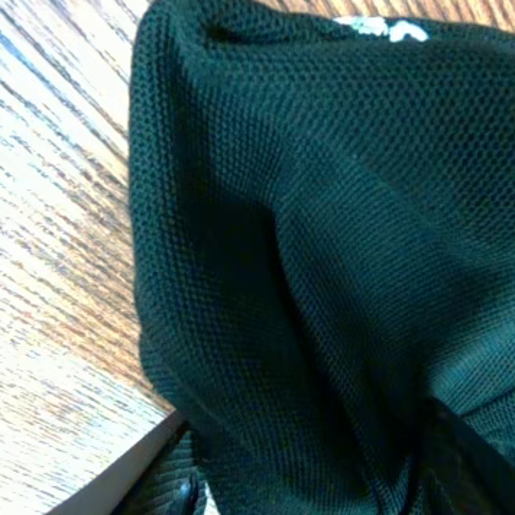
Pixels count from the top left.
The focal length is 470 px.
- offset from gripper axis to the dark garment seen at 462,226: right 24 mm; up 44 mm
